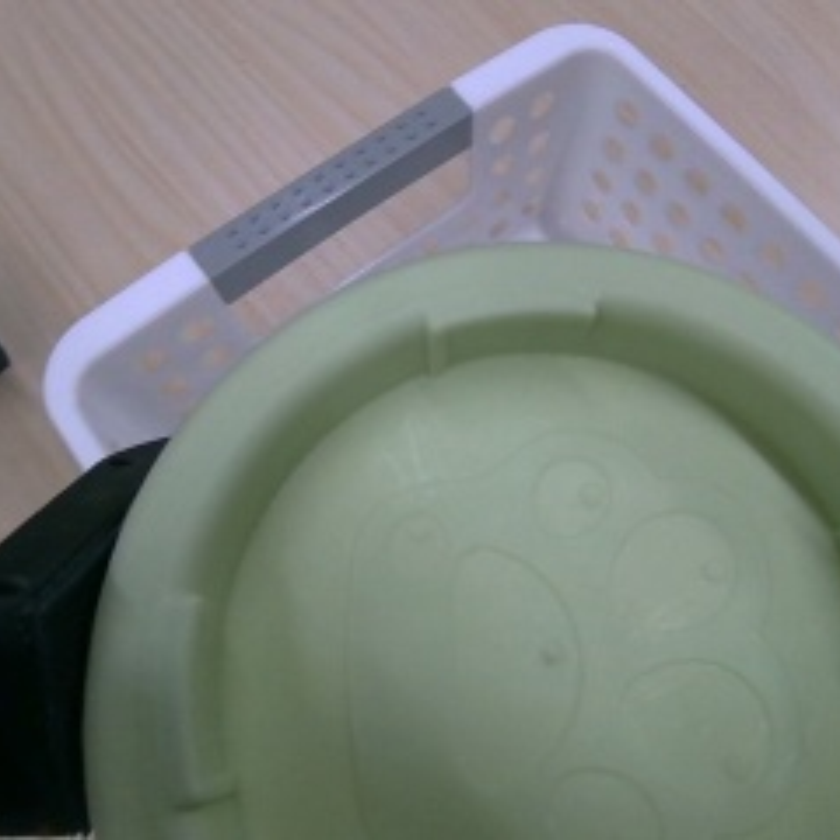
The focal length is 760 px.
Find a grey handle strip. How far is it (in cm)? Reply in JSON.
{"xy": [327, 180], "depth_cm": 18.8}
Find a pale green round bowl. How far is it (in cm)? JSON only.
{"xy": [551, 526], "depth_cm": 7.3}
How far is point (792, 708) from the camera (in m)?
0.069
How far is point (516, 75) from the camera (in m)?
0.199
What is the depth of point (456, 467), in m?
0.074
